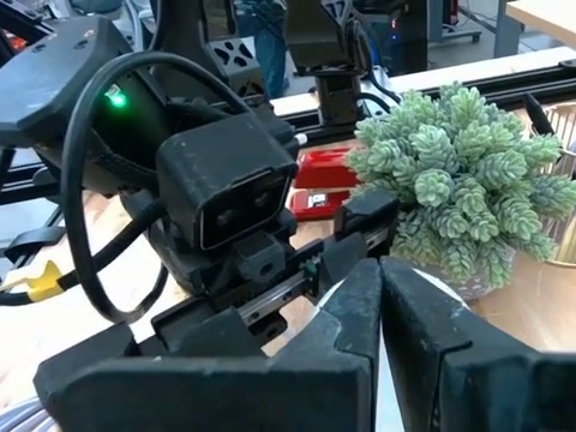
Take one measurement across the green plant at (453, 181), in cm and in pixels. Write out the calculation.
Physical size ≈ 12.9 cm
Edge pixels: (356, 129), (543, 230)
Size in pixels = √((543 − 356)² + (230 − 129)²) = 213 px
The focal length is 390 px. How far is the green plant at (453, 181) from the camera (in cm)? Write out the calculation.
Depth = focal length × physical size / size in pixels = 390 × 12.9 / 213 = 23.6 cm
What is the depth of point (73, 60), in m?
0.16
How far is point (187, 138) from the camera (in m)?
0.15
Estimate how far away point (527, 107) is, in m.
0.27
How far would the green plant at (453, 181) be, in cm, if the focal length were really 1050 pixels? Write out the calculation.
Depth = focal length × physical size / size in pixels = 1050 × 12.9 / 213 = 63.6 cm
